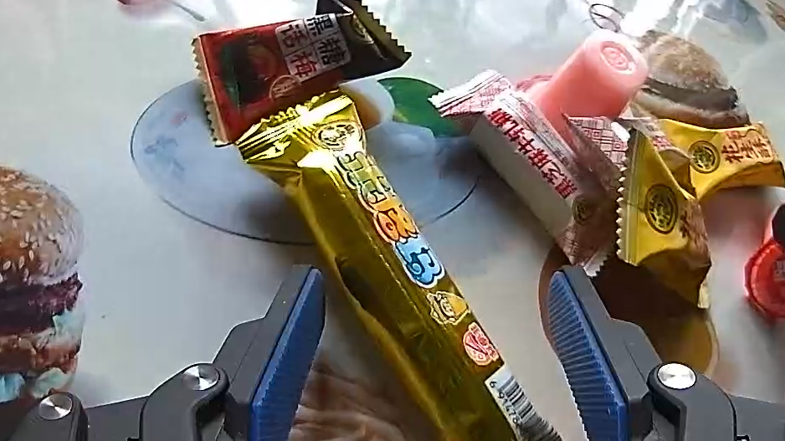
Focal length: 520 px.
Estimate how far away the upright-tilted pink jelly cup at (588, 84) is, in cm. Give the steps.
Real size: about 2.5 cm
Opposite edges: (569, 56), (612, 119)
Size in the image = sqrt((612 - 569)^2 + (119 - 56)^2) = 76 px
Depth = focal length * real size / size in the image = 520 * 2.5 / 76 = 17.1 cm
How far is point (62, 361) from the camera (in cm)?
10.0
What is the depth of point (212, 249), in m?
0.13
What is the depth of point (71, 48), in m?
0.14
